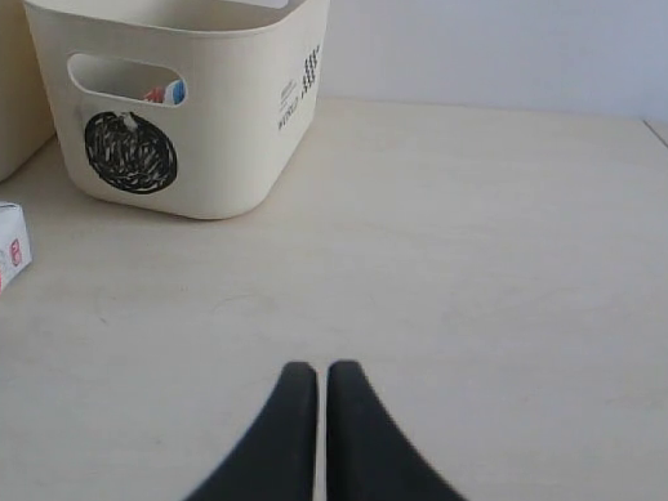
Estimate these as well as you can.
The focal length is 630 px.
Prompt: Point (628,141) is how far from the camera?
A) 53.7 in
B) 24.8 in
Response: B

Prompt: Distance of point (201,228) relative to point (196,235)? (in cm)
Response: 0.9 cm

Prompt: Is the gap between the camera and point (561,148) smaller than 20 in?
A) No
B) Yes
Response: A

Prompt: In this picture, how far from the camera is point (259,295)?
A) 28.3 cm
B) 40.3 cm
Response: B

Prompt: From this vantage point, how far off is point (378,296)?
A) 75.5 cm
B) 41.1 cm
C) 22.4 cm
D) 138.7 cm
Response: B

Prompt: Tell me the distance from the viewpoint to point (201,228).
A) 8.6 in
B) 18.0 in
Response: B

